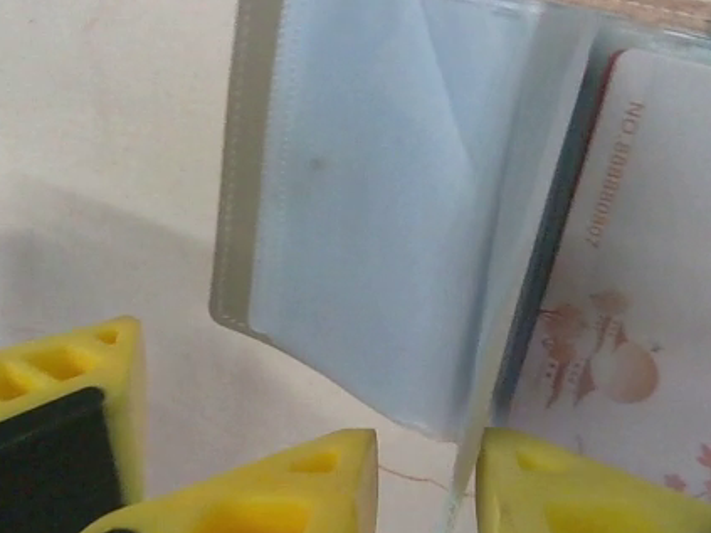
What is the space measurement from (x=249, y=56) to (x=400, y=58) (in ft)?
0.143

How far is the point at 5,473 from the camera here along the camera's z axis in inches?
4.22

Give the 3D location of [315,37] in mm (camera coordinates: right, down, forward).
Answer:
(-9, -52, 150)

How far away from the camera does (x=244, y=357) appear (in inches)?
7.62

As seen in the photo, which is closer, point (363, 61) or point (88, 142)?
point (363, 61)

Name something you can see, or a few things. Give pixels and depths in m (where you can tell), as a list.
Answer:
- grey card holder [236,157]: 0.173 m
- clear sleeve leaf [515,244]

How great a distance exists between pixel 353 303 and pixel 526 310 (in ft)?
0.150

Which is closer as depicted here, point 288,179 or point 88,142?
point 288,179

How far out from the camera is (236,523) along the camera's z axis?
0.247ft

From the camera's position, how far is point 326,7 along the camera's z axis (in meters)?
0.146

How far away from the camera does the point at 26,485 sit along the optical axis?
0.365 feet

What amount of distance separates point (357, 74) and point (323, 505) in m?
0.100

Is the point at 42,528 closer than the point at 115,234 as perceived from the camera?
Yes

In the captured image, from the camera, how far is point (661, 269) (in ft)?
0.366

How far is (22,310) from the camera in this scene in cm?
26.0

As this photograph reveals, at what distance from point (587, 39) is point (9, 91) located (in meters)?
0.196

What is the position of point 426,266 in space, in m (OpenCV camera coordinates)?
(0.016, 0.000, 0.143)

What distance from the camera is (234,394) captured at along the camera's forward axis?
0.200 meters
